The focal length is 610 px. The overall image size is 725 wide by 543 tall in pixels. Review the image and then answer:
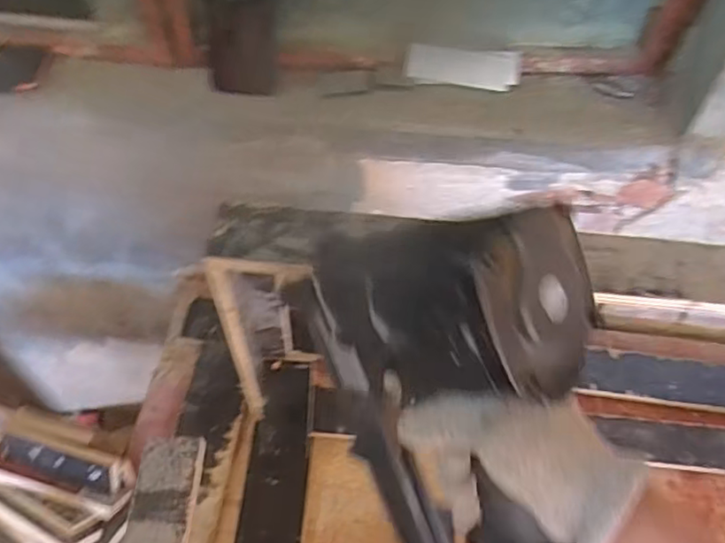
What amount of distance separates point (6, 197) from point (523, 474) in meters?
0.808

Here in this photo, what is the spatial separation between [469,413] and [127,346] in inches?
38.86

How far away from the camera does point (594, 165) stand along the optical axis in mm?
687

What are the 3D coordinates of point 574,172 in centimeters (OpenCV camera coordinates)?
(24.1, -11.3, 69.8)

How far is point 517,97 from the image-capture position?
0.699 metres

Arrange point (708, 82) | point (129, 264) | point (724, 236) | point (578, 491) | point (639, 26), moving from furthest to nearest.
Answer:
point (129, 264)
point (724, 236)
point (639, 26)
point (708, 82)
point (578, 491)

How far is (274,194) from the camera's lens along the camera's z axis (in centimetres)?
76.5

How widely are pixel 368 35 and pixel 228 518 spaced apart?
609 mm

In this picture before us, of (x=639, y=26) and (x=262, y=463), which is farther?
(x=262, y=463)

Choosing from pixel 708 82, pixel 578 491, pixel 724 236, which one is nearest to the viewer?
pixel 578 491

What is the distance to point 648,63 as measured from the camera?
2.328 feet

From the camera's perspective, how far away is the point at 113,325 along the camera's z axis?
1095mm

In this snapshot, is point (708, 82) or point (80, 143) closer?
point (708, 82)

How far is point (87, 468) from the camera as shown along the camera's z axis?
0.744 meters

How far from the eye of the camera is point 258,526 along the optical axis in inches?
29.13

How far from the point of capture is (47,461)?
75.5 cm

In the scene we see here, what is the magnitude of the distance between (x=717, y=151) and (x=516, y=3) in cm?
27.4

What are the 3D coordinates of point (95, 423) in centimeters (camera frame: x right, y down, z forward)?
(-64.2, 36.4, 144.5)

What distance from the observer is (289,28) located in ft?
2.237

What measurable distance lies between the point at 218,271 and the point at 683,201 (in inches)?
21.91

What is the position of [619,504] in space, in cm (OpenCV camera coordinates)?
(11.9, 10.9, 28.6)

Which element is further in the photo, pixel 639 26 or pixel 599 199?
pixel 599 199

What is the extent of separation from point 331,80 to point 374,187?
0.448 feet
